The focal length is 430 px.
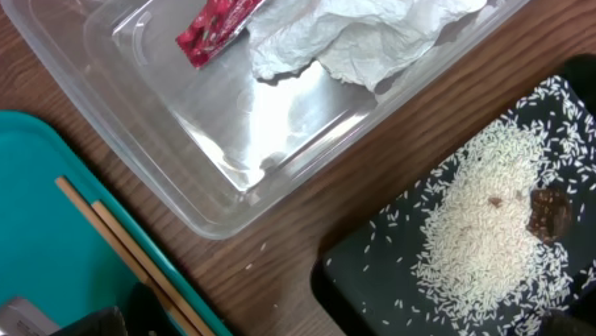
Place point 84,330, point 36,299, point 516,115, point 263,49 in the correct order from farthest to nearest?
1. point 36,299
2. point 516,115
3. point 263,49
4. point 84,330

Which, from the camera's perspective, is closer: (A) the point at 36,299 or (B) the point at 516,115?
(B) the point at 516,115

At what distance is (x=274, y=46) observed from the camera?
0.296 meters

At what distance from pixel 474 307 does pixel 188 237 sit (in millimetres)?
240

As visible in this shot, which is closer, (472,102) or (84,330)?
(84,330)

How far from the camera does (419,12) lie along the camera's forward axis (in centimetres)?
27.9

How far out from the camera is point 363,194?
341 millimetres

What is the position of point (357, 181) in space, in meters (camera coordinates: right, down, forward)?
(0.048, 0.011, 0.341)

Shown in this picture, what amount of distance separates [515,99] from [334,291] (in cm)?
21.3

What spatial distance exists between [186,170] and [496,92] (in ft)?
0.830

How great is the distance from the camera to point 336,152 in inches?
12.30

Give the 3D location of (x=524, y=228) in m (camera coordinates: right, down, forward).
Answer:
(0.185, 0.049, 0.333)

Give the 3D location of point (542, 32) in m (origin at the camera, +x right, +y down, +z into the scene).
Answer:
(0.197, -0.109, 0.329)

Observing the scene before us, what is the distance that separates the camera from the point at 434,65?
0.311 m

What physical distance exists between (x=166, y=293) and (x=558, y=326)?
1.040ft

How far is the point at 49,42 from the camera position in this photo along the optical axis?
23.9cm

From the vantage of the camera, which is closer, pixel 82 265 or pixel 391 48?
pixel 391 48

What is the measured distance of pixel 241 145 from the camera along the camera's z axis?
0.340 m

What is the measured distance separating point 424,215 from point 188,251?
0.191 metres

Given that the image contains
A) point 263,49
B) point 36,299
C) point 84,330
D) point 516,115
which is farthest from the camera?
point 36,299

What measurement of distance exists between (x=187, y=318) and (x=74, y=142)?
0.164 metres

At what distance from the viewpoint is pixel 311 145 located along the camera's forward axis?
0.338m

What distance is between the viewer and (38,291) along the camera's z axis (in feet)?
1.147
